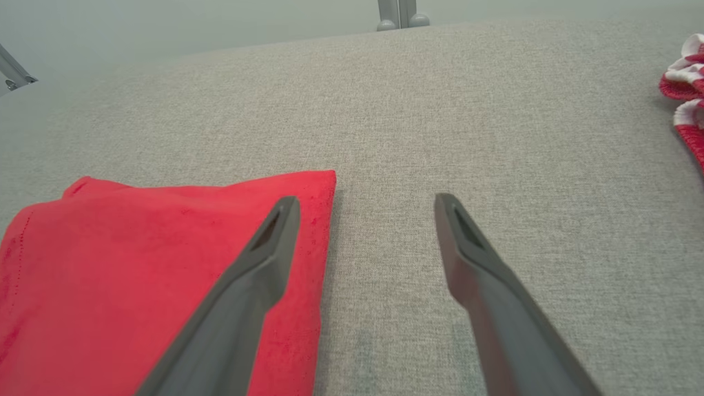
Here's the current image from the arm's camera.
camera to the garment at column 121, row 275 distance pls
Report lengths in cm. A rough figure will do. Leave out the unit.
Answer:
18
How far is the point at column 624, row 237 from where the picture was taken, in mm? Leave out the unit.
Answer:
177
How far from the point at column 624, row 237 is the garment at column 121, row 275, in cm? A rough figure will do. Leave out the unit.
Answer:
27
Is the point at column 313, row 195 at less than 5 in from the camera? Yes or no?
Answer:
No.
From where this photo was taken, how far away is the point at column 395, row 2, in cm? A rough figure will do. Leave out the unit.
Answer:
59
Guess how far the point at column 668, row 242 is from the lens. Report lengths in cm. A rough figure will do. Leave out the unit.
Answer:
17
